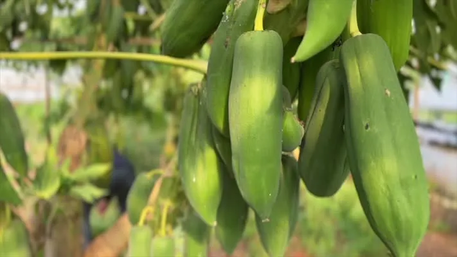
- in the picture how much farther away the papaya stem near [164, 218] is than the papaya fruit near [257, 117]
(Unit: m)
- 0.46 m.
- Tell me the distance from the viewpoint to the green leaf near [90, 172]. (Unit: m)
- 2.34 m.
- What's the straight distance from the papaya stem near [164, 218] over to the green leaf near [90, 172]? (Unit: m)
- 0.63 m.
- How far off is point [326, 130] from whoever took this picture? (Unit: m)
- 1.38 m.
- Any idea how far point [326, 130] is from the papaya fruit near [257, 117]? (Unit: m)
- 0.13 m.
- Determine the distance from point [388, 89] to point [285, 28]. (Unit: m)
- 0.20 m.
